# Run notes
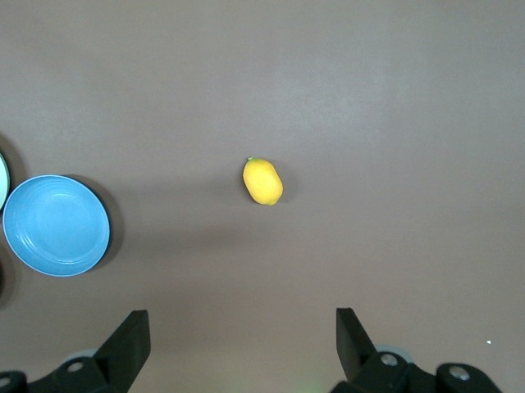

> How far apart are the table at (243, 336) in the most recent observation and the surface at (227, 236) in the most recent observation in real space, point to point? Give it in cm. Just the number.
22
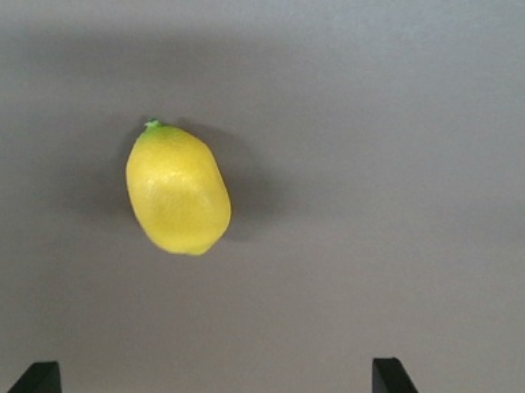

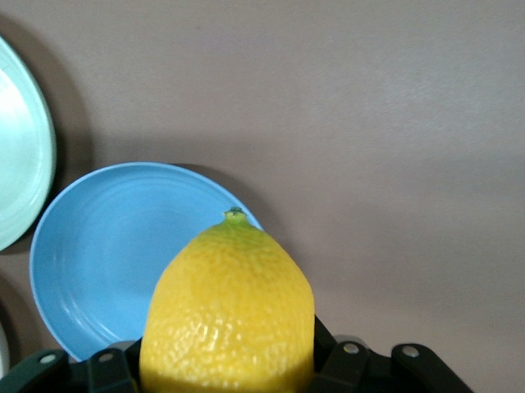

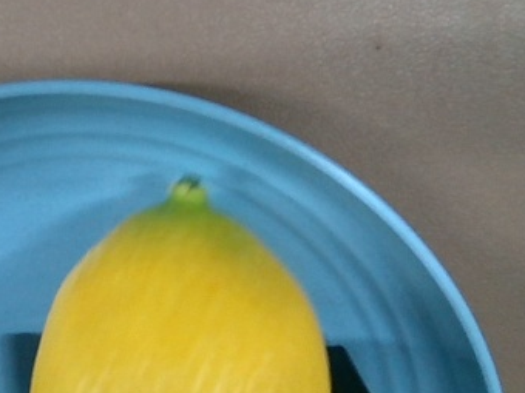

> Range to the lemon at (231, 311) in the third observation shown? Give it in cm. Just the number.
10
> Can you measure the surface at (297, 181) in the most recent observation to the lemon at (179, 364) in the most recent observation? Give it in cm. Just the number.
5
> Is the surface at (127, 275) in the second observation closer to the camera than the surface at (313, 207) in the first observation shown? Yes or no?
yes
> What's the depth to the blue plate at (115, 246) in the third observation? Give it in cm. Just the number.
26
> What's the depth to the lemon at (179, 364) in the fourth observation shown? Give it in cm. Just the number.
10
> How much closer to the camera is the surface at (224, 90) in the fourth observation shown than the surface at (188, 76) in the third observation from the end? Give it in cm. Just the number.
21
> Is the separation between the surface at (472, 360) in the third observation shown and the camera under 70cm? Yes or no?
yes
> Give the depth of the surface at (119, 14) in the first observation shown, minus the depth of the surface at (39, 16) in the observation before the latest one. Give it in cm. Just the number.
32
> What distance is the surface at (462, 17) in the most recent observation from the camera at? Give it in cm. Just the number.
15
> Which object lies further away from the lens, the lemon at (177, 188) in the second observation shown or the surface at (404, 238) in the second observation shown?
surface at (404, 238) in the second observation shown
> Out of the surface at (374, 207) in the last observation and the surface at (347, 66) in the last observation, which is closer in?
surface at (374, 207) in the last observation
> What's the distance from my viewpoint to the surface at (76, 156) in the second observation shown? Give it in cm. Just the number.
37
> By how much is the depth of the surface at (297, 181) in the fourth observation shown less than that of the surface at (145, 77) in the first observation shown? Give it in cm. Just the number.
44
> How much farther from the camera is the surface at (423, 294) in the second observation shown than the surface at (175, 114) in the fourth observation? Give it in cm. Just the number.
29
